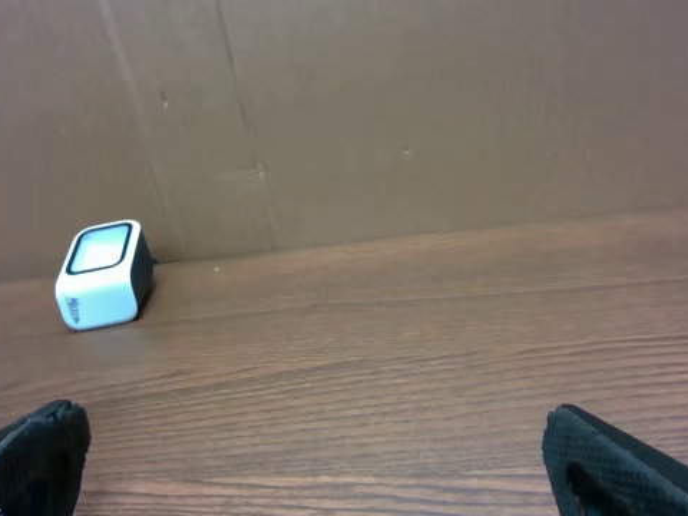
camera to pixel [254, 129] distance pls
Answer in a sentence. Answer: In this image, the depth of pixel [254, 129] is roughly 59 cm.
Of the two, pixel [179, 400] and pixel [177, 349], which is closest to the camera? Answer in a sentence. Answer: Between pixel [179, 400] and pixel [177, 349], the one more in the foreground is pixel [179, 400].
Please identify which of pixel [290, 323] and pixel [43, 490] is nearest the camera. Answer in a sentence. Answer: Depth-wise, of pixel [290, 323] and pixel [43, 490], the nearer is pixel [43, 490].
Please report the distance between the lens and pixel [154, 485]. Answer in a sentence. Answer: Pixel [154, 485] is at a depth of 32 cm.
what depth is pixel [641, 116] at
Answer in a sentence. Answer: The camera sees pixel [641, 116] at a depth of 55 cm.
Estimate the real-world distance between pixel [177, 349] and pixel [43, 490]. Answer in a sentence. Answer: distance from pixel [177, 349] to pixel [43, 490] is roughly 41 cm
